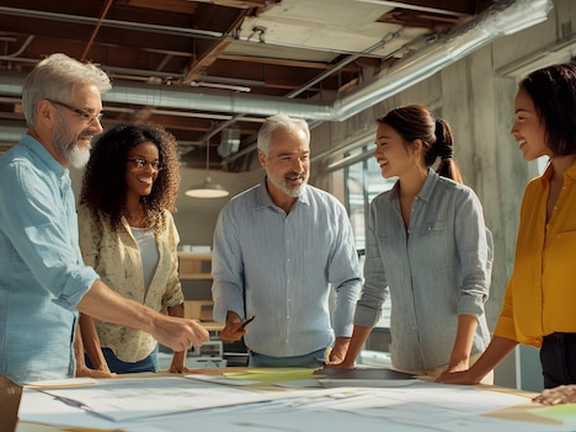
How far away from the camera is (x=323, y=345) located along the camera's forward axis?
2.44 meters

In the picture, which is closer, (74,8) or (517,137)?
(517,137)

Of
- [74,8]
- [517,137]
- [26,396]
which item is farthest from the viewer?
[74,8]

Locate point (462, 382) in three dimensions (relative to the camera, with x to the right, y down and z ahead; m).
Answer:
(0.38, 0.36, 1.63)

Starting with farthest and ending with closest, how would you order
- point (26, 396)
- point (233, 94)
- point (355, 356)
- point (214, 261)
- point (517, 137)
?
point (233, 94) > point (214, 261) > point (355, 356) > point (517, 137) > point (26, 396)

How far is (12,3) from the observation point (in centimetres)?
566

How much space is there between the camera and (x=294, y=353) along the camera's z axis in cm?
239

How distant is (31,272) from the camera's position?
1685 millimetres

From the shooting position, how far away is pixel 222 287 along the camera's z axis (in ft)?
7.92

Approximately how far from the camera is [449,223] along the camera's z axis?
2.10 metres

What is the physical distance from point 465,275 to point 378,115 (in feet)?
19.1

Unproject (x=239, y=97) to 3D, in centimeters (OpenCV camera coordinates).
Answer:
(-45, -109, 688)

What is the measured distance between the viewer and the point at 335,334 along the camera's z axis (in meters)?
2.48

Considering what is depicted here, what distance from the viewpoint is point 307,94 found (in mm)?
8453

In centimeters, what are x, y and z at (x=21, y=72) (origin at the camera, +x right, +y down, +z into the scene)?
(-231, -125, 645)

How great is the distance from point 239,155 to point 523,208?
28.9 ft

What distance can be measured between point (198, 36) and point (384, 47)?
1.65 m

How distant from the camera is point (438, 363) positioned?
2107 mm

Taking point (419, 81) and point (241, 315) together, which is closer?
point (241, 315)

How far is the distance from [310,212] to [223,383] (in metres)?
1.03

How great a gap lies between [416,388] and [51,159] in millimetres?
1025

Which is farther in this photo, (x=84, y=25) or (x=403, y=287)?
(x=84, y=25)

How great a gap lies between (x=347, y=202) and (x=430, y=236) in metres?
6.69
